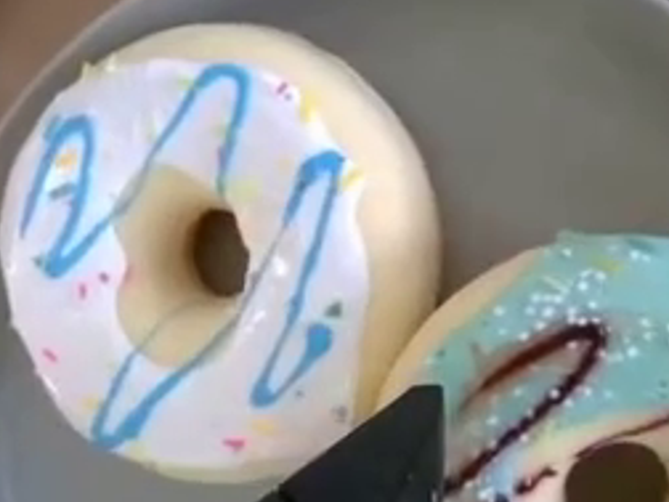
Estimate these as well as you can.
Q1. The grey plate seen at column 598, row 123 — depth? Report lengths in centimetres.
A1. 14.8 cm

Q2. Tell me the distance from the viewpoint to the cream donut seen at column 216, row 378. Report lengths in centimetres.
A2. 14.8 cm

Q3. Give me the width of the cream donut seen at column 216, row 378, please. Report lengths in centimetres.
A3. 7.5 cm

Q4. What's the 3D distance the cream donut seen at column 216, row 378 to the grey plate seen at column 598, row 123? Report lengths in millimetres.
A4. 79 mm

